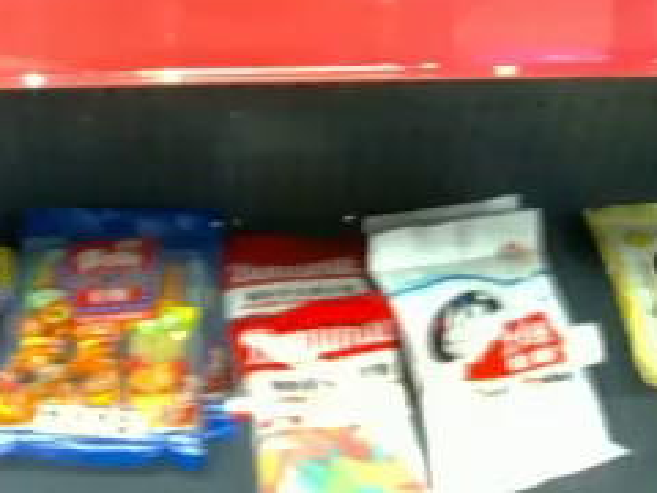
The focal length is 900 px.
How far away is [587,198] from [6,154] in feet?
1.655

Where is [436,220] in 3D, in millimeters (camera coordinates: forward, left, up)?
(737, -84, 19)

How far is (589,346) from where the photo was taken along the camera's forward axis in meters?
0.703

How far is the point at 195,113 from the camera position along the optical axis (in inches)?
27.97

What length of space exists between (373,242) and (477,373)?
0.127m

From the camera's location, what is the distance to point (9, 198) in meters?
0.747

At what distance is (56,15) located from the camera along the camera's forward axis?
303 millimetres

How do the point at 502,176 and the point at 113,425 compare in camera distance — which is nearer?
the point at 113,425

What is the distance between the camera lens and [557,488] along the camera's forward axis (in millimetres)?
645

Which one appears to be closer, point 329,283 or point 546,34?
point 546,34

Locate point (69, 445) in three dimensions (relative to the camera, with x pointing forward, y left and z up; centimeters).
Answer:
(60.0, 17.8, -13.7)

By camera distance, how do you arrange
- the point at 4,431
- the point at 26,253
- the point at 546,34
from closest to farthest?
the point at 546,34 < the point at 4,431 < the point at 26,253

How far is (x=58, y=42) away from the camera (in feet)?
1.004

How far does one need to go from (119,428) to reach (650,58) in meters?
0.424

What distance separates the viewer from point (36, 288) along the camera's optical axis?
0.681 metres

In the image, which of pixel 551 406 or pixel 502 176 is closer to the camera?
pixel 551 406

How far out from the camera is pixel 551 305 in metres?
0.699

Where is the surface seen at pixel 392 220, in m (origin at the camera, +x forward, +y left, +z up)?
(0.769, -0.051, 0.020)

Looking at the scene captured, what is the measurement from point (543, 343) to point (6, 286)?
41.6 centimetres

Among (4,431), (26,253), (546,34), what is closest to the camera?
(546,34)

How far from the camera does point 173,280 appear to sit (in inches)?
27.72

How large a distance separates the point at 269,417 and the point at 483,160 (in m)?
0.298

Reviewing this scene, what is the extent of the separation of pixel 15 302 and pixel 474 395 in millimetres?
351
